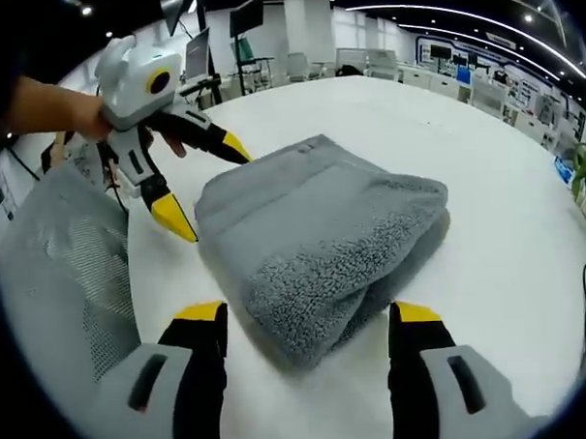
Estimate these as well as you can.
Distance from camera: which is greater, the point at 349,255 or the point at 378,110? Looks like the point at 378,110.
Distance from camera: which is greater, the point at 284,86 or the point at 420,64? Looks like the point at 420,64.
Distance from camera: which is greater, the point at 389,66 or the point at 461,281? Looks like the point at 389,66.
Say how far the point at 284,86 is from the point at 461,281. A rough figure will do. ~966mm
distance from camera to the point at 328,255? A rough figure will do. It's roughly 109mm from the lens.
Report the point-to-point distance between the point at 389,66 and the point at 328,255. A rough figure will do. They're about 3140mm apart.
